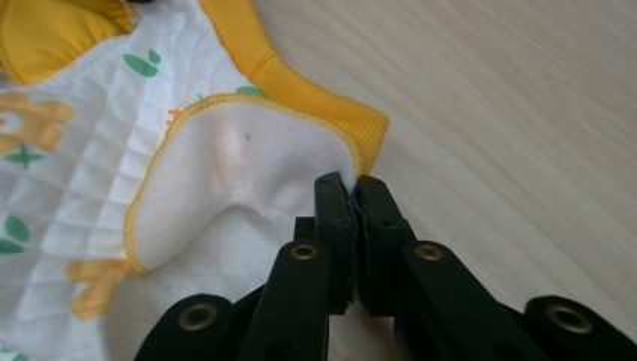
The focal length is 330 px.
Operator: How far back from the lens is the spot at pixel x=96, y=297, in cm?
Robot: Estimated at 10.5 centimetres.
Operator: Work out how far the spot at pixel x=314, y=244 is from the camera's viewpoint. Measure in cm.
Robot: Maybe 7.3 centimetres.
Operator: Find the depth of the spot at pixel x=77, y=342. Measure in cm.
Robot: It's 8.8 centimetres away.
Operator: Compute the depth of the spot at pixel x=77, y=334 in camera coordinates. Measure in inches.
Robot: It's 3.6 inches away.
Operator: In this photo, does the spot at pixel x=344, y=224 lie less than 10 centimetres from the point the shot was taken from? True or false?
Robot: true
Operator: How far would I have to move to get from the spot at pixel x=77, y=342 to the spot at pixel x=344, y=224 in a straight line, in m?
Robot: Around 0.080 metres.
